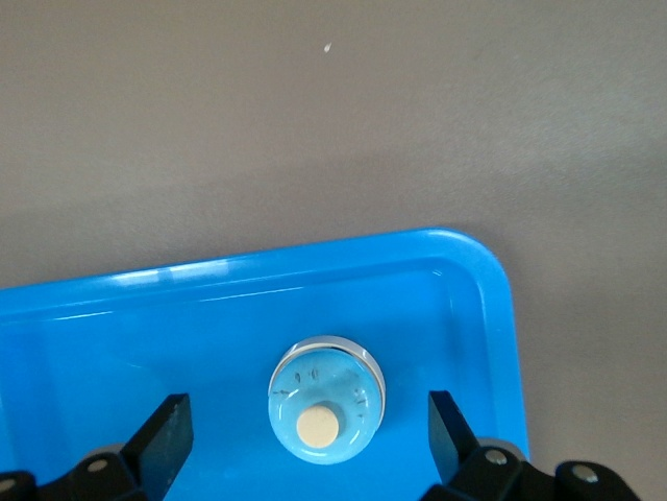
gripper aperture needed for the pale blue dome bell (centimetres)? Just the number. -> 5.8
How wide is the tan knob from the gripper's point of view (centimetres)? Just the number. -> 1.9
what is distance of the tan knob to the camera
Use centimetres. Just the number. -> 18.8
